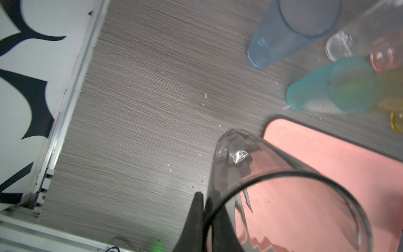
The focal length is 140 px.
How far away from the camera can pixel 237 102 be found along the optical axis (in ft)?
1.023

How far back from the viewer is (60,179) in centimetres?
28.7

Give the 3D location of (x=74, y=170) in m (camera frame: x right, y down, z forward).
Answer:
(-0.271, 0.096, 0.288)

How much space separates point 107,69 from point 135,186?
0.772 ft

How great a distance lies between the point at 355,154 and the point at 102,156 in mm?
570

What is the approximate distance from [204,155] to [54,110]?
35.9cm

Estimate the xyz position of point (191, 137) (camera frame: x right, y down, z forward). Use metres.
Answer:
(-0.033, 0.034, 0.304)

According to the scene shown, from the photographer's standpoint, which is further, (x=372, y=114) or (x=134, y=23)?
(x=372, y=114)

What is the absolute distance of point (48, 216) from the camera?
285 mm

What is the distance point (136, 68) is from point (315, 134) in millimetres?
421

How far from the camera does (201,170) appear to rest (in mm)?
306

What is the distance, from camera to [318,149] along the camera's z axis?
0.324 metres

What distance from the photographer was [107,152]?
293mm

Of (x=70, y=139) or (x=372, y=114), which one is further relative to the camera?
(x=372, y=114)

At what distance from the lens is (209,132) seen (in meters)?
0.307

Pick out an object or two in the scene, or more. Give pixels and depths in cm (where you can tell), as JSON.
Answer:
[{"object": "metal rail", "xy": [63, 113], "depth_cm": 31.5}, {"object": "smoky grey glass", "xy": [272, 172]}, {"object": "salmon-pink tray", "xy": [331, 157], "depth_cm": 32.7}]

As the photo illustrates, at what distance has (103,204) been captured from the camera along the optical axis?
0.292 meters

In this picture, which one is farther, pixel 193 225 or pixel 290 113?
pixel 290 113
